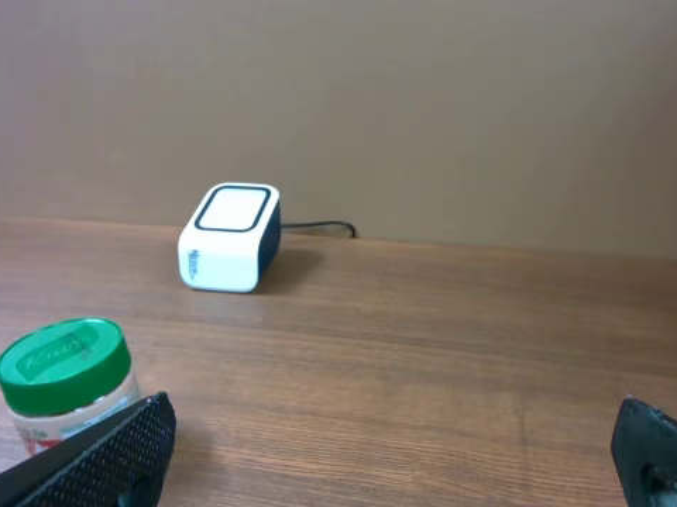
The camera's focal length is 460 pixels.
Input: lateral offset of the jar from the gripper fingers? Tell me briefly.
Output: About 18.1cm left.
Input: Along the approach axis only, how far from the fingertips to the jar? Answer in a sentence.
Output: That'd be 12.5cm.
